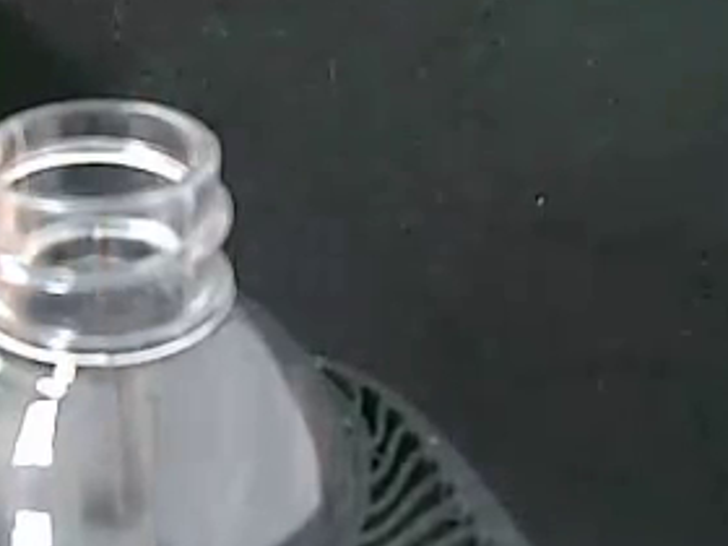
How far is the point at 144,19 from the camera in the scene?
26.5 cm

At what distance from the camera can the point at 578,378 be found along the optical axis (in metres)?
0.255

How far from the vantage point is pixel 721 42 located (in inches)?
11.10

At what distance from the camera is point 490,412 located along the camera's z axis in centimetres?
25.0

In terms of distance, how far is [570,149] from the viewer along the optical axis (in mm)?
270

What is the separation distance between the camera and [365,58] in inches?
10.61

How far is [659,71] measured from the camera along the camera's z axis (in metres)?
0.278

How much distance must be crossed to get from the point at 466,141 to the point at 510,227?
0.85 inches

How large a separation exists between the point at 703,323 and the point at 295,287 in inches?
3.33

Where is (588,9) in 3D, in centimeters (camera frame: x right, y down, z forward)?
(5.0, -6.0, 28.0)

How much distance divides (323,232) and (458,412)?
0.047 m

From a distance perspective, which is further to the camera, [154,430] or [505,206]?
[505,206]

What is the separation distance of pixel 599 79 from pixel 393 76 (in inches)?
1.79

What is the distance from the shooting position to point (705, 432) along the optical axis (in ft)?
0.837

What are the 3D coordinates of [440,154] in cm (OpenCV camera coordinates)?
(1.7, -2.6, 26.5)

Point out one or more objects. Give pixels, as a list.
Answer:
- clear bottle [107, 414]

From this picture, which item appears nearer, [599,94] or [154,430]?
[154,430]

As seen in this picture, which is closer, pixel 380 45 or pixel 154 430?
pixel 154 430
